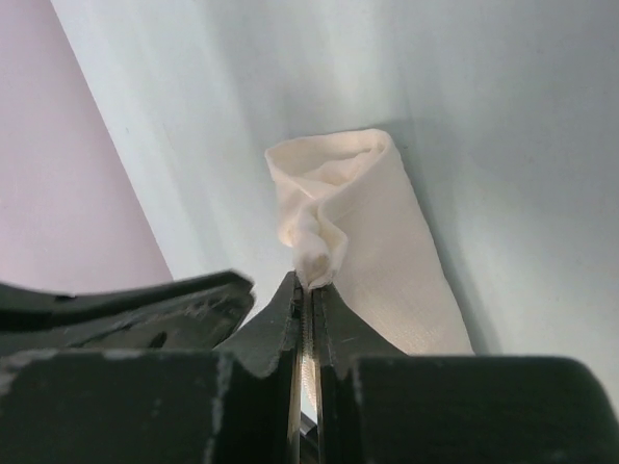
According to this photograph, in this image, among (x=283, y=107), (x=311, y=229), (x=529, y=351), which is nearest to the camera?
(x=311, y=229)

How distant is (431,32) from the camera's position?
0.476 ft

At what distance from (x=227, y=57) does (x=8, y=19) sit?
0.453 m

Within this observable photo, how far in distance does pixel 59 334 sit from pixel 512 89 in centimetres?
18.5

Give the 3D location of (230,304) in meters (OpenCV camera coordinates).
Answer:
(-0.034, 0.031, 0.173)

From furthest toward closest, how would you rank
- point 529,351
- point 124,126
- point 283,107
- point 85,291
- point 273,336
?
point 85,291 → point 124,126 → point 283,107 → point 529,351 → point 273,336

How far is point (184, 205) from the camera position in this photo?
18.44 inches

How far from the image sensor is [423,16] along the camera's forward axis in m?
0.144

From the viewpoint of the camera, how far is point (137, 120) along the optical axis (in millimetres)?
467

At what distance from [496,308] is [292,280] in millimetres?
96

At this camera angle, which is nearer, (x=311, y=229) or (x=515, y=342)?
(x=311, y=229)

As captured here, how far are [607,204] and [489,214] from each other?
0.132ft

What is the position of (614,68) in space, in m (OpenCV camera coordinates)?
(0.082, -0.044, 0.108)

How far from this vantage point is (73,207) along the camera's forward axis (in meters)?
0.603

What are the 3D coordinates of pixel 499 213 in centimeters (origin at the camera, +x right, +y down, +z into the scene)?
(7.2, -0.7, 15.3)

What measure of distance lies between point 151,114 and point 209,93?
0.157 m

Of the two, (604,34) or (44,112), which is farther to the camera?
(44,112)

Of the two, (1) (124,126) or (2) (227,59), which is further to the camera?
(1) (124,126)

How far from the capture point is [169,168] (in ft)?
1.488

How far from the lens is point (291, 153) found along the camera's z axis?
211 millimetres

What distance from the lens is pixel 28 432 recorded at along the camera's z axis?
0.031m

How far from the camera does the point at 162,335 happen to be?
0.170 m

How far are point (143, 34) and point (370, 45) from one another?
0.261 metres
